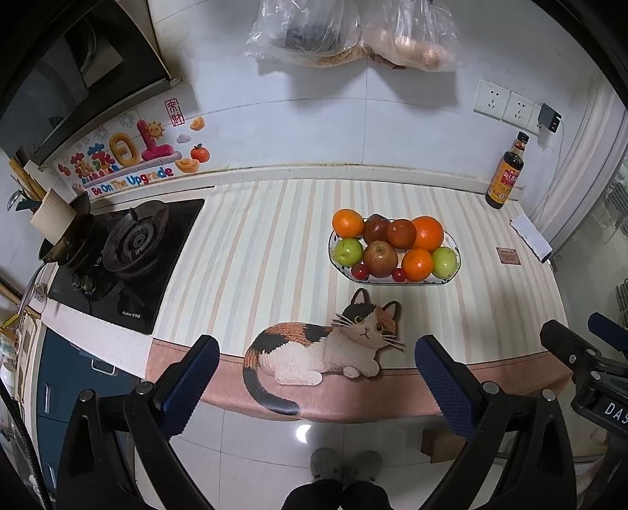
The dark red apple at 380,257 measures 2.3 inches across.
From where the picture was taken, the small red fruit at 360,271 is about 16.7 inches away.
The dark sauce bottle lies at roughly 16.9 inches from the camera.
